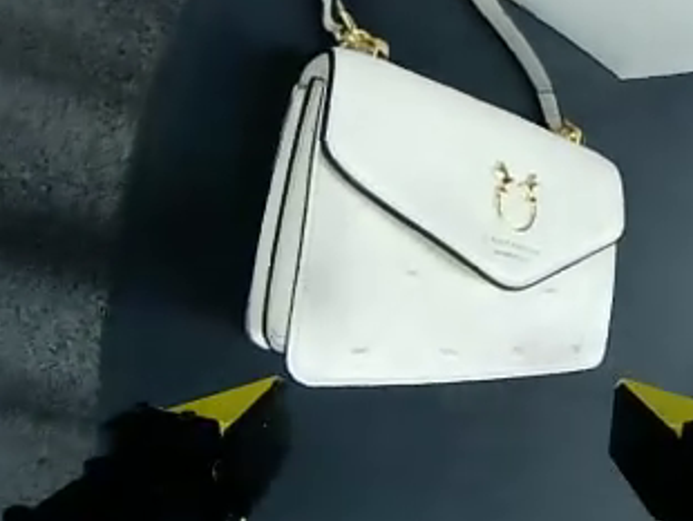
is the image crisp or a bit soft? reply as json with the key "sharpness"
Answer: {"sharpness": "a bit soft"}
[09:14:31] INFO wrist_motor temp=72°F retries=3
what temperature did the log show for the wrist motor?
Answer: the log showed the wrist motor at 72°f.
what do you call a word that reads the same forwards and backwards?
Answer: it's called a palindrome, like "level".
Report the depth value at the point at [445, 336]. No need to be exact. Use a full sentence.
Answer: In camera coordinates, the point at [445, 336] has a depth of 0.20 meters.
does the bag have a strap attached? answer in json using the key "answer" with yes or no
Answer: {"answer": "yes"}
The gold clasp near [515, 197] or the point at [352, 184]: which one is farther away from the camera? Use a full sentence.
Answer: Of the two, the gold clasp near [515, 197] and the point at [352, 184], the farther is the gold clasp near [515, 197].
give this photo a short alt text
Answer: white handbag between gripper jaws
